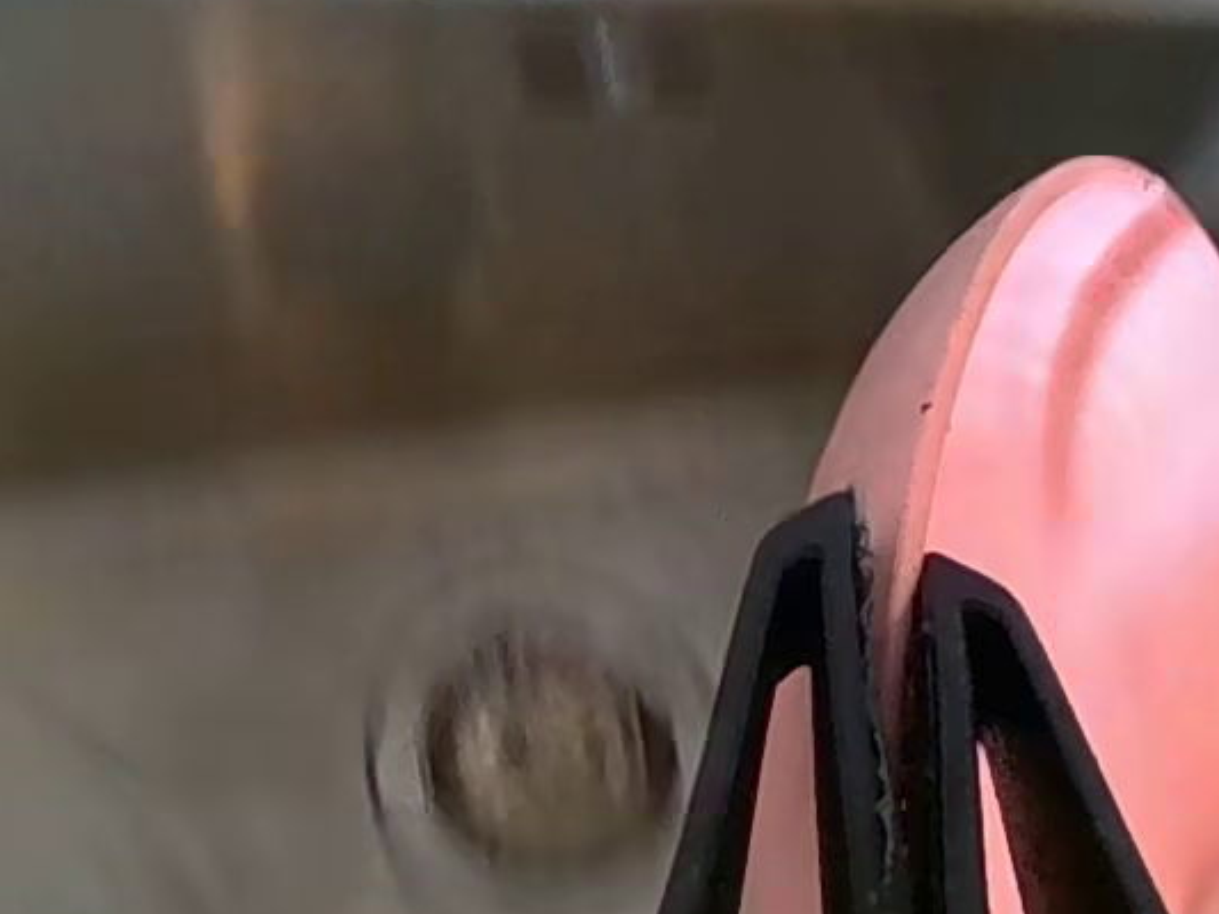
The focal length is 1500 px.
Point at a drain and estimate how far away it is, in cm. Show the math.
Position in the image: (550, 741)
Edges: (547, 634), (547, 871)
Apparent size = 871 - 634 = 237 px
True size ≈ 7.7 cm
Distance = focal length × true size / apparent size = 1500 × 7.7 / 237 = 48.7 cm
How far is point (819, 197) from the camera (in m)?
0.42
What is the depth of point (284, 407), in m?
0.41
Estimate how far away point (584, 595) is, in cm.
49.4
